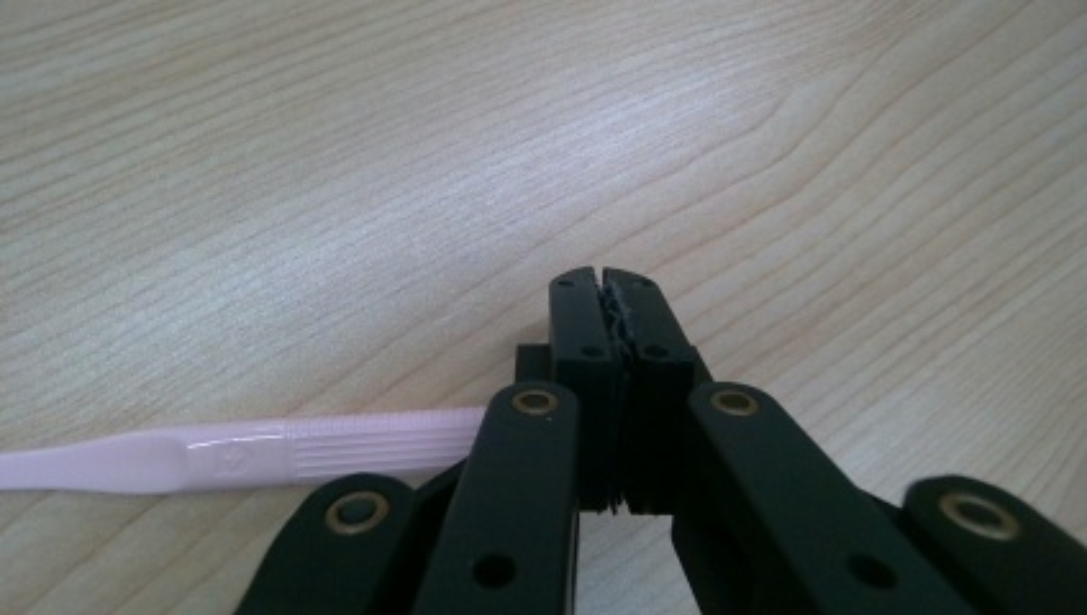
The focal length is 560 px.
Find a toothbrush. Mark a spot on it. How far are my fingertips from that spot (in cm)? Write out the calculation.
Where the fingertips would meet: at (593, 317), depth ≈ 11.2 cm
Toothbrush: at (285, 452), depth ≈ 10.8 cm
Ahead = object depth − fingertip depth = 10.8 − 11.2 = -0.4 cm
Right of the fingertips ≈ -6.0 cm
Down from the fingertips ≈ 2.6 cm
Total distance = √(ahead² + right² + down²) = √((-0.4)² + (-6.0)² + 2.6²) = 6.6 cm
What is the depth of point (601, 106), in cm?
12.9
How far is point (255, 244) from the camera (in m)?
0.111
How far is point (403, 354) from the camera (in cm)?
11.4
